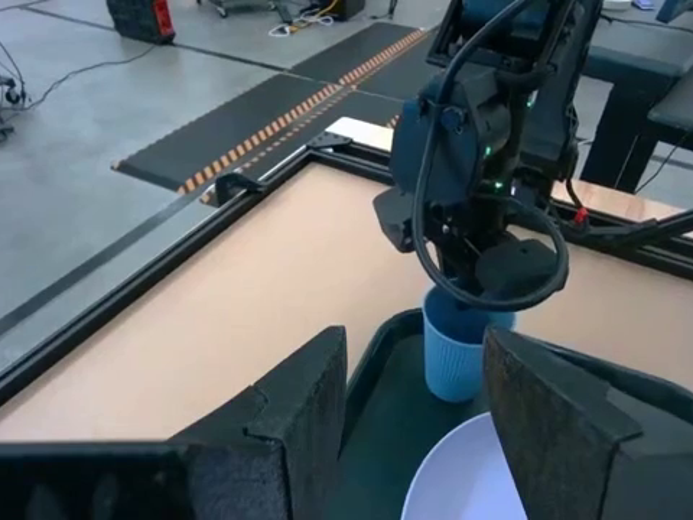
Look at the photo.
**Question:** Give a pixel on a blue cup, and its distance along the optical axis in metres.
**Answer:** <454, 351>, 0.43 m

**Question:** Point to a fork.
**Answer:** I can't find the fork in this picture.

